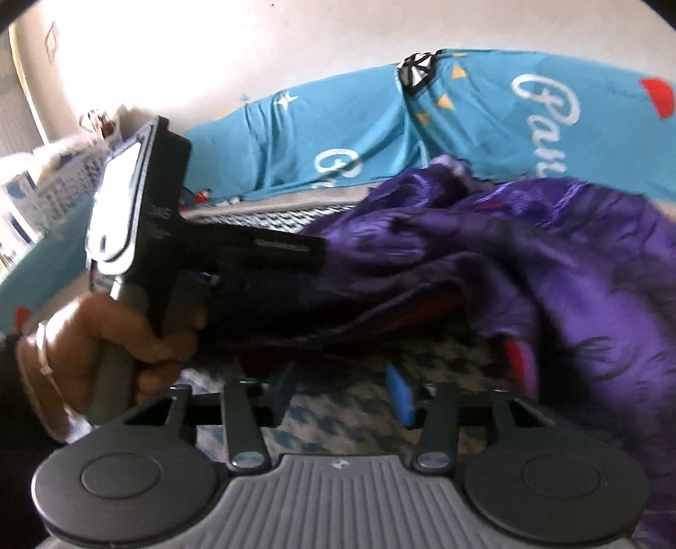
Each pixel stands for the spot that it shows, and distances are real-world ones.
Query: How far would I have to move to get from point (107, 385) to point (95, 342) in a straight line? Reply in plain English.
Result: They're about 0.026 m apart.
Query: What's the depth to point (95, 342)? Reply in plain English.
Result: Maybe 0.138 m.
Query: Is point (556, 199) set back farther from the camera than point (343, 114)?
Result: No.
